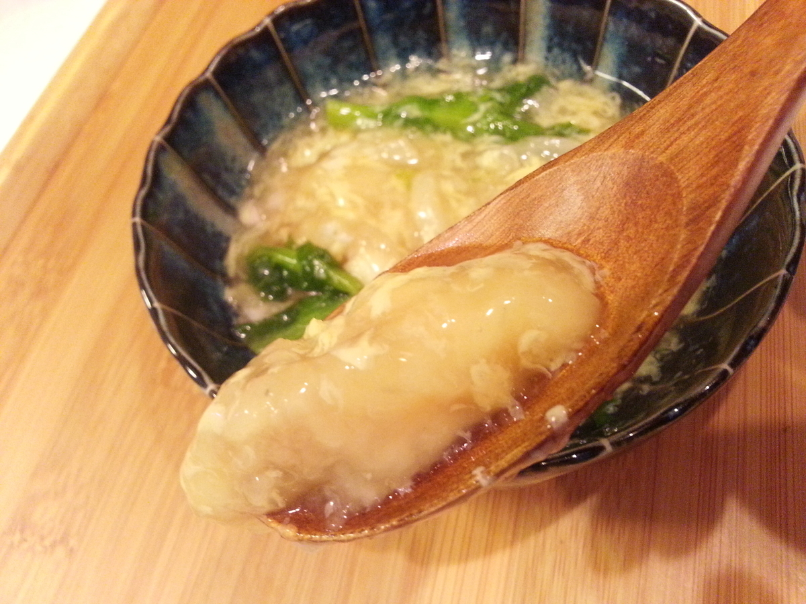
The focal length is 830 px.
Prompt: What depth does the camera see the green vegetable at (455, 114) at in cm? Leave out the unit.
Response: 17.7

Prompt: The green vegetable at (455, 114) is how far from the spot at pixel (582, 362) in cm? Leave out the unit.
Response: 8.4

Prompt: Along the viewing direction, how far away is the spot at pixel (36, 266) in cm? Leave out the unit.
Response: 16.9

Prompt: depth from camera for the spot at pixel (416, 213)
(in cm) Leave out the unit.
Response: 16.0

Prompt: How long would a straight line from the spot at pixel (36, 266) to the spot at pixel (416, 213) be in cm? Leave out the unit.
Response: 7.8

